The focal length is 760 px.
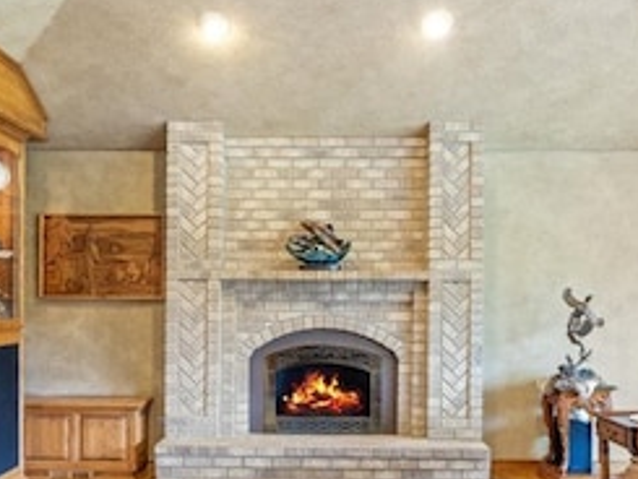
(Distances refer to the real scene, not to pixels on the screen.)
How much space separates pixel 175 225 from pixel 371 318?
1.62 meters

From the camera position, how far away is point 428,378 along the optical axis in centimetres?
549

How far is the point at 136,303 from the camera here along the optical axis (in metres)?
5.89

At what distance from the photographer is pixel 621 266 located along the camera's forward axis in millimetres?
5935

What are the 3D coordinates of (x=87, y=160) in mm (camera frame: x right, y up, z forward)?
(-1809, 597, 5983)

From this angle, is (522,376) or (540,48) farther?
(522,376)

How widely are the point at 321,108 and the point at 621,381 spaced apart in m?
3.15

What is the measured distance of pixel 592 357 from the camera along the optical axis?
5.91m

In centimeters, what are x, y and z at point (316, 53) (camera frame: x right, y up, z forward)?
(-2, 119, 507)

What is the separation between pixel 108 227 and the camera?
5.92m

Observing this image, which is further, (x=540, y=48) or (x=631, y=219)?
(x=631, y=219)

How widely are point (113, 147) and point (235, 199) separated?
1.04 metres

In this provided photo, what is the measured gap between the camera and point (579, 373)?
5.37 meters

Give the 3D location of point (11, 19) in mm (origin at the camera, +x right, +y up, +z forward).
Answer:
(-1800, 1268, 4569)

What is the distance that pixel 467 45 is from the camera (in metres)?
4.99

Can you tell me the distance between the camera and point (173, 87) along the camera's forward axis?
5356 mm

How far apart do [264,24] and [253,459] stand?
9.47 feet

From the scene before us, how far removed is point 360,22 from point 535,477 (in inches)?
133

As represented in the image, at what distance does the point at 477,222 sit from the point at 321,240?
116 cm

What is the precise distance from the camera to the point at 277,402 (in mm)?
5792
